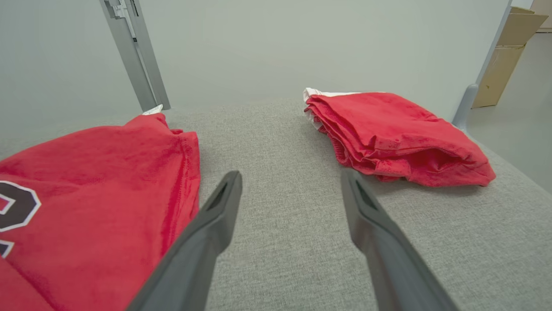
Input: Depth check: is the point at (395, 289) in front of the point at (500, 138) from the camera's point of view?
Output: yes
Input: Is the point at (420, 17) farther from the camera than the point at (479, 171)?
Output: yes
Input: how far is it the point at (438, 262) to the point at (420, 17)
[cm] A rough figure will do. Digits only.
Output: 69
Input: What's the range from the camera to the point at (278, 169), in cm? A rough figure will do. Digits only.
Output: 25
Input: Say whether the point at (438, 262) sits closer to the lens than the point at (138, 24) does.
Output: yes
